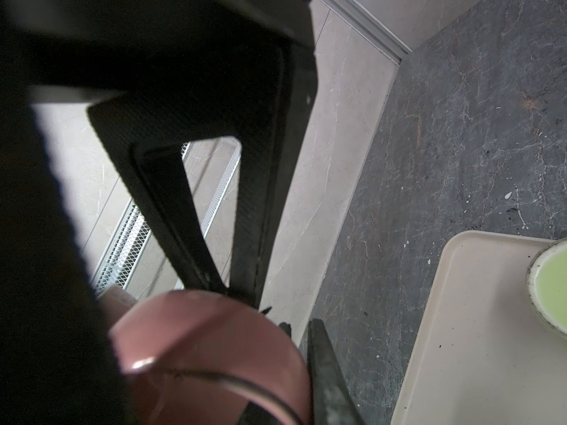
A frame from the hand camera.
The spot at pixel [546, 374] is at a depth of 0.19m.
The distance from the camera to the spot at pixel [121, 149] comes out to 0.08m.
The depth of the spot at pixel [336, 377] is 0.07m.
The camera is separated from the spot at pixel [120, 234] by 0.47m.
The distance from the camera to the spot at pixel [339, 298] is 0.49m.
